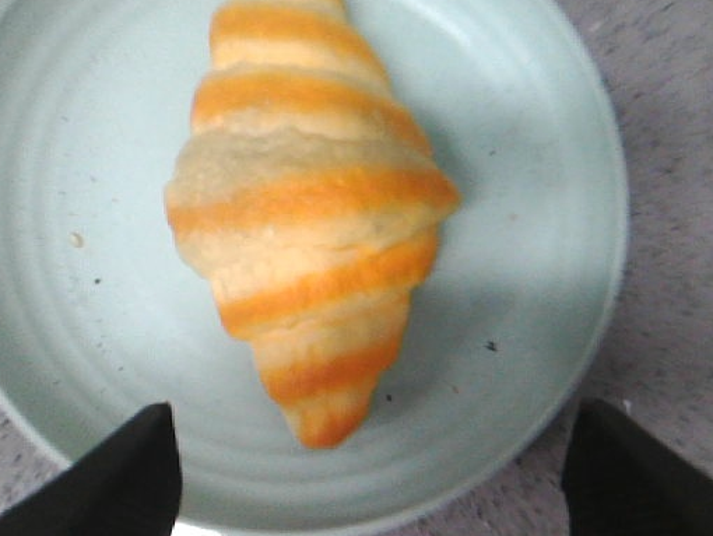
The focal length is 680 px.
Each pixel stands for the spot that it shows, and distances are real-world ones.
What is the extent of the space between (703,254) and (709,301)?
18 millimetres

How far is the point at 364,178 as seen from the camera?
0.173 metres

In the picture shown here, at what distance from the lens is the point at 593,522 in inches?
3.99

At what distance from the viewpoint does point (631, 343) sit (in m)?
0.239

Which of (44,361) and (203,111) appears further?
(44,361)

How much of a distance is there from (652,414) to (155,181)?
186 millimetres

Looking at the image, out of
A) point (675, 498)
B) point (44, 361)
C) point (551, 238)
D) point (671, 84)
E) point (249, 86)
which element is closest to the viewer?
point (675, 498)

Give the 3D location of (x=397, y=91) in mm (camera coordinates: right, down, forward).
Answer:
(15, -62, 240)

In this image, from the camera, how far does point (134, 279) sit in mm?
222

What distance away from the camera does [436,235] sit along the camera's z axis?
7.85 inches

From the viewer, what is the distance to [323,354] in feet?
0.611

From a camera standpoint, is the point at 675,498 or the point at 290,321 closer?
the point at 675,498

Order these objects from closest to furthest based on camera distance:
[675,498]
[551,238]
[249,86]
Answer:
[675,498] < [249,86] < [551,238]

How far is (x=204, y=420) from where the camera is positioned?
8.49 inches

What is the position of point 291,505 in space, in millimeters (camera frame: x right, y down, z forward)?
(-19, 69, 199)

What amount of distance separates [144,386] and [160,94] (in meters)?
0.096

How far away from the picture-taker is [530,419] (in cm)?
20.3

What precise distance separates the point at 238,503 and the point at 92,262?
0.288ft

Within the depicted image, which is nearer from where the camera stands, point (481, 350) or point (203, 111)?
point (203, 111)

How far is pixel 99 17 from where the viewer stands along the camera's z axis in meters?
0.231

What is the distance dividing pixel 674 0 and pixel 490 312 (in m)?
0.147

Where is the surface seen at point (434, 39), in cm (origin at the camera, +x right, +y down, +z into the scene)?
(2.8, -8.1, 24.4)

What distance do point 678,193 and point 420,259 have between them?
4.65 inches
